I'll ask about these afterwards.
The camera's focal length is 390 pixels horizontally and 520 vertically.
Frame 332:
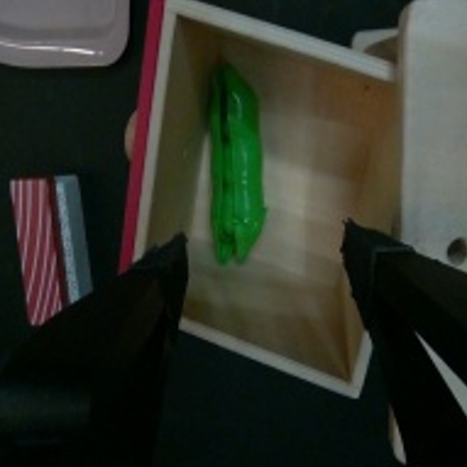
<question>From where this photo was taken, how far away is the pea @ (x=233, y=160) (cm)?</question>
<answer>23.5 centimeters</answer>
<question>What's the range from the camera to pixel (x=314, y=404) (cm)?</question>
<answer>28.1 centimeters</answer>
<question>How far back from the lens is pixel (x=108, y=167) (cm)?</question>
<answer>26.5 centimeters</answer>
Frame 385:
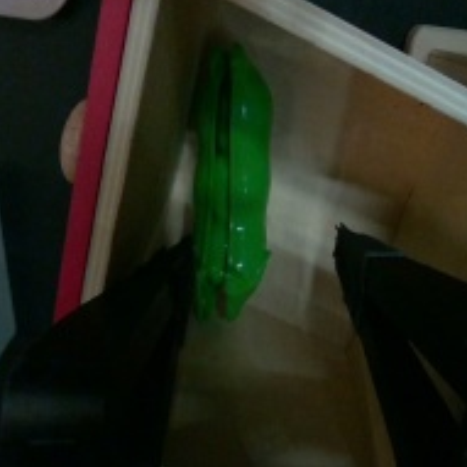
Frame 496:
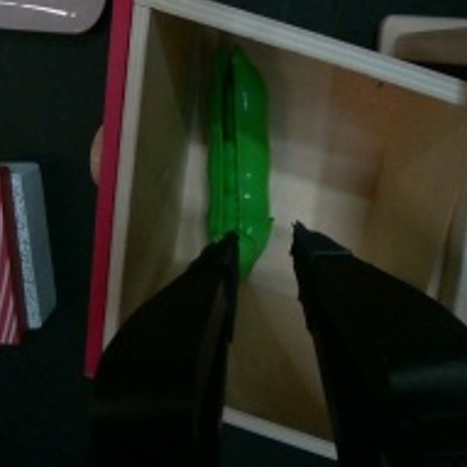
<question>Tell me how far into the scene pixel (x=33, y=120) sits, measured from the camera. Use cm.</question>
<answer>21.6 centimeters</answer>
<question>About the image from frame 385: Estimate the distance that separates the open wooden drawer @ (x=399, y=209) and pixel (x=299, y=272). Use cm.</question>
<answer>5.2 centimeters</answer>
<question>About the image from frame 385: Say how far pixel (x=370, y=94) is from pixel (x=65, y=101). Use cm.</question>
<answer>13.4 centimeters</answer>
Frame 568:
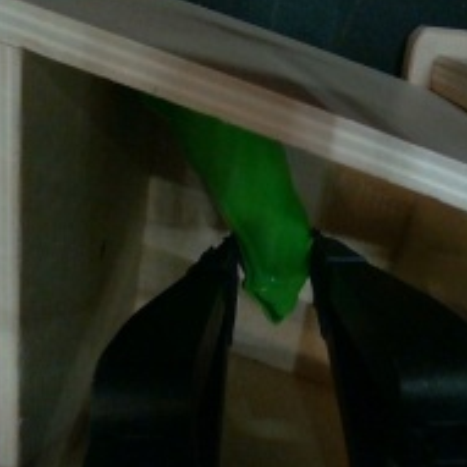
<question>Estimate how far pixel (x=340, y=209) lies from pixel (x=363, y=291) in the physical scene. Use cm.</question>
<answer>6.1 centimeters</answer>
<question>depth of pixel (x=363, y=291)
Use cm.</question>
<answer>9.3 centimeters</answer>
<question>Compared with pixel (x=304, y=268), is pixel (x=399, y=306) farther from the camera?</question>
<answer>nope</answer>
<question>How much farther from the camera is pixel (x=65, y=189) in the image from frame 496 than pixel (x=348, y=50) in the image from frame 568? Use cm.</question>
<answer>9.3 centimeters</answer>
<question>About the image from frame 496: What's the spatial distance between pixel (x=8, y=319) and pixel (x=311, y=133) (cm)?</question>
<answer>18.3 centimeters</answer>
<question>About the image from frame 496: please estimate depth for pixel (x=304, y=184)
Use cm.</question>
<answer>21.5 centimeters</answer>
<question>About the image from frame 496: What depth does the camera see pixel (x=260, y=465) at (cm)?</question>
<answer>25.9 centimeters</answer>
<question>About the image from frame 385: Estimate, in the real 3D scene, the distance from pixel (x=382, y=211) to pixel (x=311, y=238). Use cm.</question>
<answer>3.4 centimeters</answer>
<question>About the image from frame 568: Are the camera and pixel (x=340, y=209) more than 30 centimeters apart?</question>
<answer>nope</answer>
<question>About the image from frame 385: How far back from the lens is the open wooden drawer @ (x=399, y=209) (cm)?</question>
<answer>17.7 centimeters</answer>
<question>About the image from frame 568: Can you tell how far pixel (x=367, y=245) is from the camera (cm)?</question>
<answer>15.4 centimeters</answer>
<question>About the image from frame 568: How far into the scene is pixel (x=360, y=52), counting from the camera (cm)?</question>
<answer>13.1 centimeters</answer>
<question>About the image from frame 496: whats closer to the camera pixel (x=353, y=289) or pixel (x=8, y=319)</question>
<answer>pixel (x=353, y=289)</answer>
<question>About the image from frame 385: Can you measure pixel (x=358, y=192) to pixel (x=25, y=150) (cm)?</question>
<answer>15.3 centimeters</answer>
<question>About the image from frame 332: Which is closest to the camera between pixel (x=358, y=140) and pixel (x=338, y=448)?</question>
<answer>pixel (x=358, y=140)</answer>
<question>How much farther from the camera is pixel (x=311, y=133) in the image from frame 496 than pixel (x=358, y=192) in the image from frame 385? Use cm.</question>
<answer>3.1 centimeters</answer>
